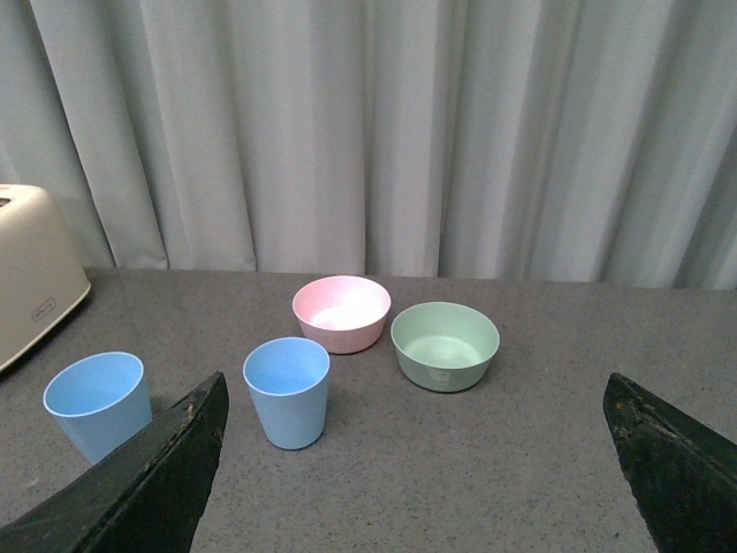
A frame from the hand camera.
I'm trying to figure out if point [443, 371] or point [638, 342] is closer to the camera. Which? point [443, 371]
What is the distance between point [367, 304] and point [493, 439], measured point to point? 23.7 centimeters
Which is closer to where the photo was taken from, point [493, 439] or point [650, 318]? point [493, 439]
